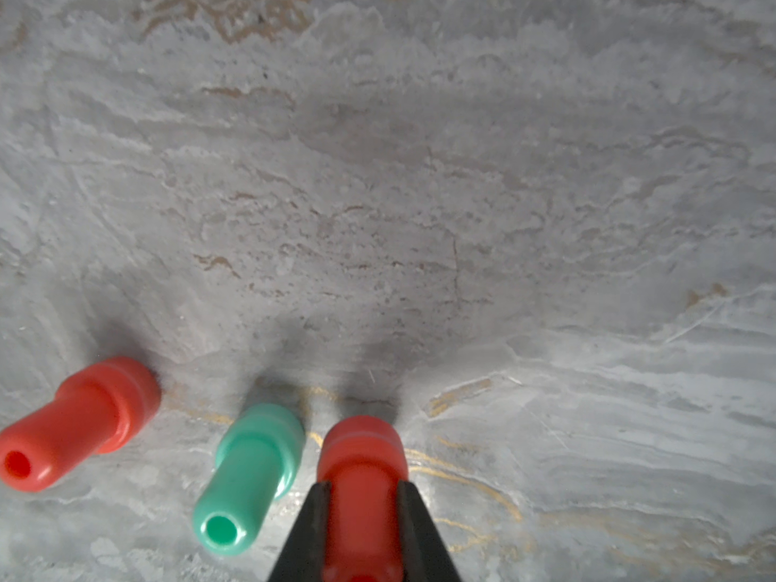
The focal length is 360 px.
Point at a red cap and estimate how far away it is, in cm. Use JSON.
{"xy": [107, 401], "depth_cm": 10.7}
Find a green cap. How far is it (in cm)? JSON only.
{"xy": [259, 452], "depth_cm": 10.4}
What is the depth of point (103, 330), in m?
0.123
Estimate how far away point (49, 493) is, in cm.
13.8
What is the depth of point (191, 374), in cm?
12.5
